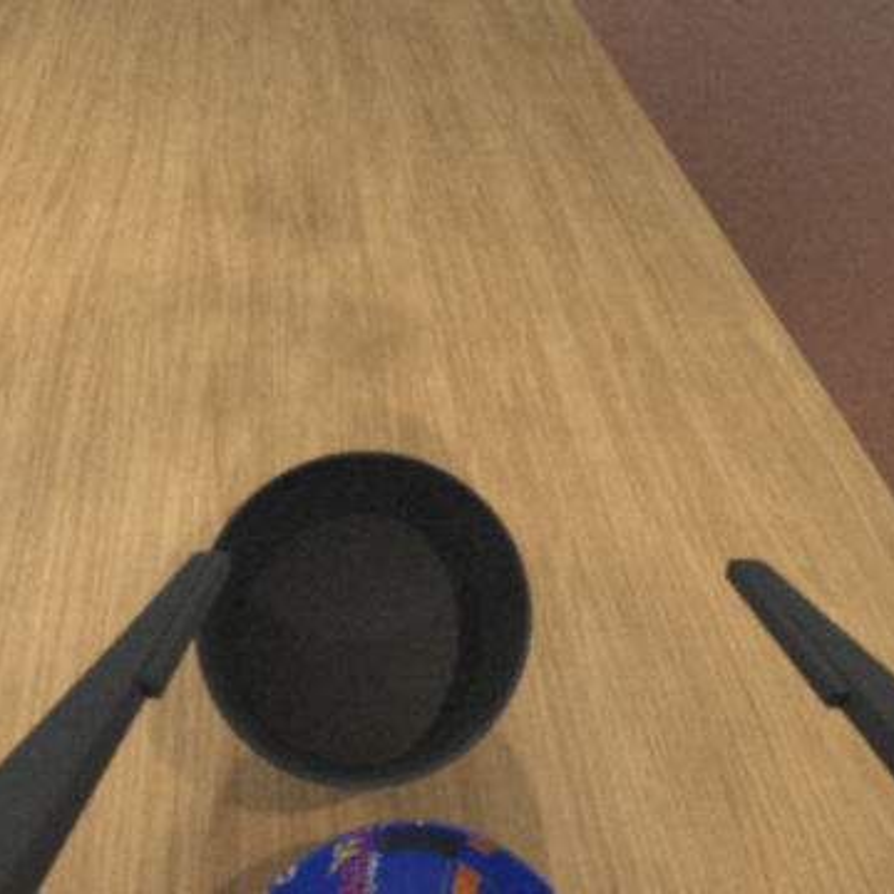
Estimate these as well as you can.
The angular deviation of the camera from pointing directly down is 33°.
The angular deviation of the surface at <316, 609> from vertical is 90°.
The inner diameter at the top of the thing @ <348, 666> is 0.151m.
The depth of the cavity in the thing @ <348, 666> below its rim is 0.062m.
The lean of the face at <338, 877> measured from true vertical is 44°.
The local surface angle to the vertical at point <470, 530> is 7°.
